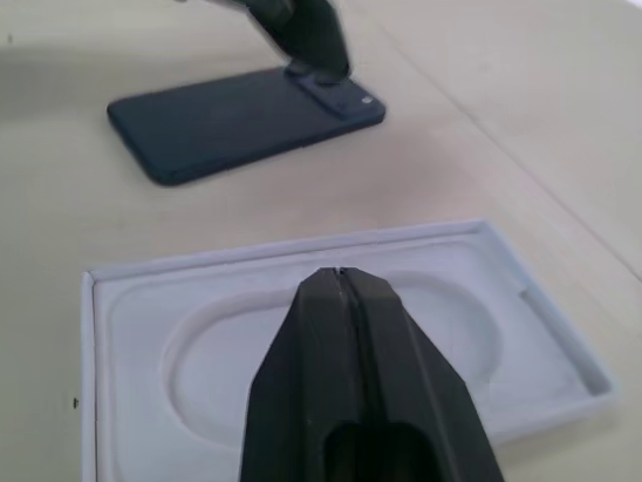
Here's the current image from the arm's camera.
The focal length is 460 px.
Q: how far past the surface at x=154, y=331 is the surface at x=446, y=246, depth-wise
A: The surface at x=446, y=246 is farther by 5.9 cm.
